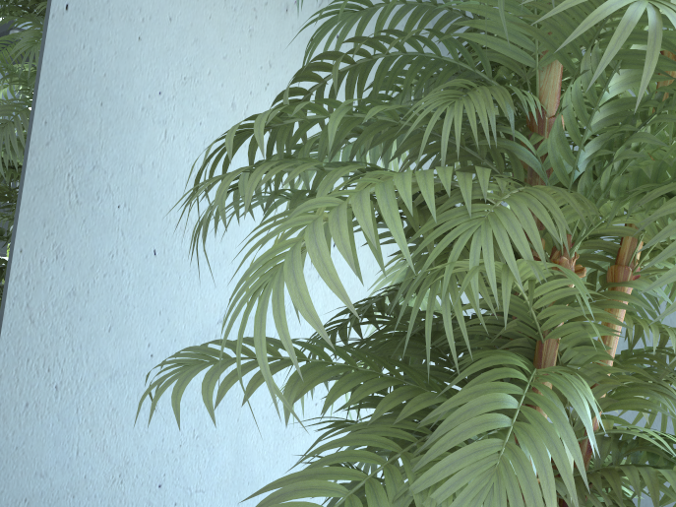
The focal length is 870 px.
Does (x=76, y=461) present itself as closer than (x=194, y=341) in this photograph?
Yes

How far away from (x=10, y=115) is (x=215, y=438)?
0.84 meters

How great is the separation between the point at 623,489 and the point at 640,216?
45 centimetres

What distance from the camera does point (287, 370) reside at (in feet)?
6.91

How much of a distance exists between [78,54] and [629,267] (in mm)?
1210

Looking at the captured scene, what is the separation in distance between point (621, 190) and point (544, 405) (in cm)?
25

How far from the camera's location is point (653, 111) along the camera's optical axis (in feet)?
3.41

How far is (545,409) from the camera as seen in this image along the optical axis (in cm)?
81

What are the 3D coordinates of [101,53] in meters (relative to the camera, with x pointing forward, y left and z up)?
(1.79, 0.48, 0.41)

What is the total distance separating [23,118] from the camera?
1732mm

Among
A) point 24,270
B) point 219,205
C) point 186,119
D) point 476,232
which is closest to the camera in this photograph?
point 476,232

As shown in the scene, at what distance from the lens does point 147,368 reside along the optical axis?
1910mm

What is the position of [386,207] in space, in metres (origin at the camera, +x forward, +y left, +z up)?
(0.74, -0.04, 0.04)

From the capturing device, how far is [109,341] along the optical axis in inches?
73.1

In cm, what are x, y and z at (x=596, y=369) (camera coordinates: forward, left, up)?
(98, -29, -13)

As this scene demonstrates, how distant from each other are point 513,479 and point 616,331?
0.31 metres

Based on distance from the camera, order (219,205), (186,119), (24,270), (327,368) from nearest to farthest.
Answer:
(327,368)
(219,205)
(24,270)
(186,119)

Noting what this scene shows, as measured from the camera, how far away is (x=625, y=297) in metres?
1.02

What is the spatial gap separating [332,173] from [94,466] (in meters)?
1.21

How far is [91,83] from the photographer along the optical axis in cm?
178

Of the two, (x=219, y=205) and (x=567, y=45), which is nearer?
(x=567, y=45)

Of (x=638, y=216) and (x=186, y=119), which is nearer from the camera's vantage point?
(x=638, y=216)

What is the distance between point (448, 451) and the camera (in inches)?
33.0
